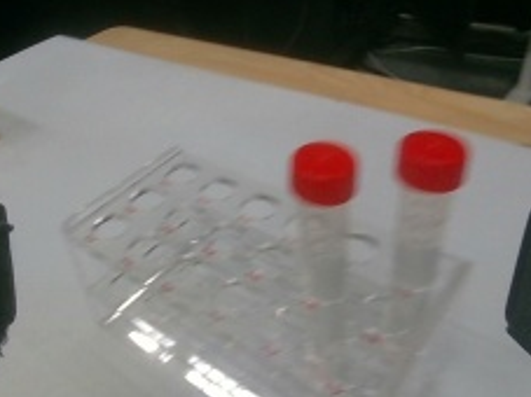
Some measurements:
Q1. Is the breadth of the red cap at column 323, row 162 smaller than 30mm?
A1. yes

